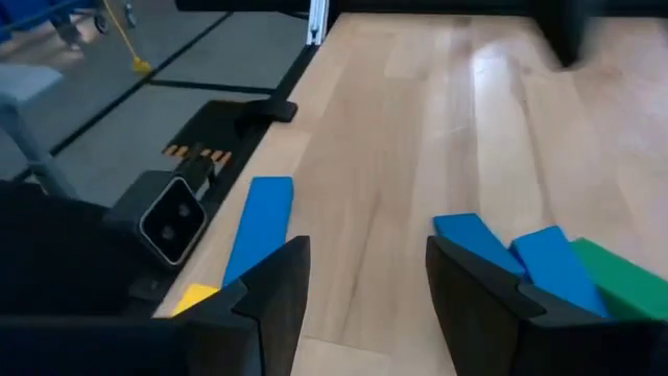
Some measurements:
If the arm must grab whichever item is horizontally nearer the left edge of the image, which does it take, the green block at <631, 288> or the blue block at <265, 217>? the blue block
Using pixel coordinates with the origin at the top-left corner, does the blue block at <265, 217> have a smaller x value than the green block at <631, 288>? yes
